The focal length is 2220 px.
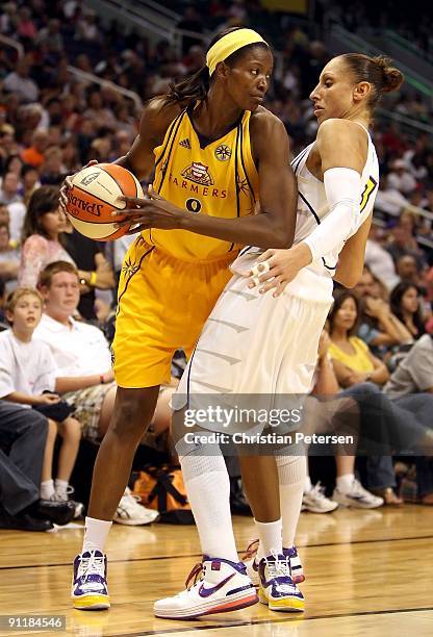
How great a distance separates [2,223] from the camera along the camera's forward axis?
1562cm

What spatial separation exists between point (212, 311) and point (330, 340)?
24.3 ft

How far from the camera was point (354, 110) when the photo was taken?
25.1 feet

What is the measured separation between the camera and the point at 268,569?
7664mm

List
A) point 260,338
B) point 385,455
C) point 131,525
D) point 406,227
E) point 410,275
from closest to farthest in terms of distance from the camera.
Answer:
point 260,338 < point 131,525 < point 385,455 < point 410,275 < point 406,227

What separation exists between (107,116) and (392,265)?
5258 mm

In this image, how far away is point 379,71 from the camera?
25.3 feet

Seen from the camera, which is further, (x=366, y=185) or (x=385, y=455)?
(x=385, y=455)

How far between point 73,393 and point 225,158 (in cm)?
543

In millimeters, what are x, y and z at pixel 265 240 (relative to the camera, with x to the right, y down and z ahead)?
(157, -247, 7062)

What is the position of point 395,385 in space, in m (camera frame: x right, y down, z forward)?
(1.17, 0.44, 14.51)

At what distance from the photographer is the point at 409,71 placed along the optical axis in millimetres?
40844

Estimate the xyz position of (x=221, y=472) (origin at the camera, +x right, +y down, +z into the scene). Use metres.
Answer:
(0.02, 0.50, 7.23)

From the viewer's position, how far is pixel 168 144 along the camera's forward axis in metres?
7.50

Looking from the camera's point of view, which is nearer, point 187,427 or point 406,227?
point 187,427

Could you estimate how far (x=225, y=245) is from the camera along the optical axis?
24.5ft

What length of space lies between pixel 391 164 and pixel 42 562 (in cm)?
2415

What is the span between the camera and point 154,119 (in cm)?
759

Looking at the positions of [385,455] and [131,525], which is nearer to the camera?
[131,525]

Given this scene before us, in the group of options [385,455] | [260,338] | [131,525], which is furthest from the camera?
[385,455]

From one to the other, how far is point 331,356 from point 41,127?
1054 centimetres

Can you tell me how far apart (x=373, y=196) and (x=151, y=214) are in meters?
1.09

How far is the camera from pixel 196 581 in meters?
7.51
